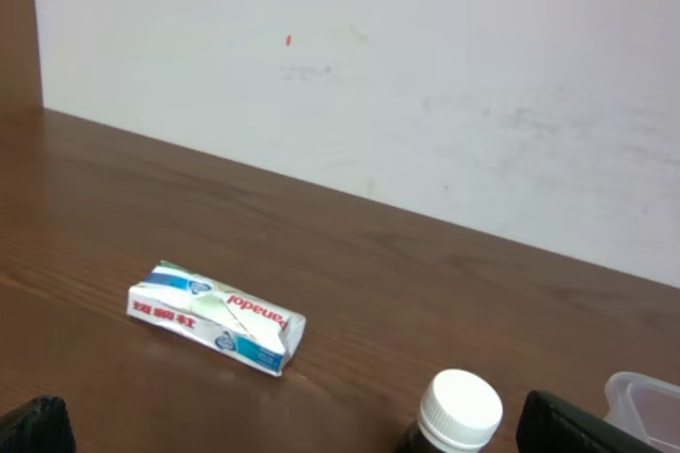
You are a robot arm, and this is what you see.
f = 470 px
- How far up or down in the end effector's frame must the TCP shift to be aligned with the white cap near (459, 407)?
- You'd move 6.3 centimeters down.
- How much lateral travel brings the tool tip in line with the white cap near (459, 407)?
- About 6.9 centimeters right, I think.
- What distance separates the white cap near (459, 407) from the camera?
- 18.3 centimeters from the camera.
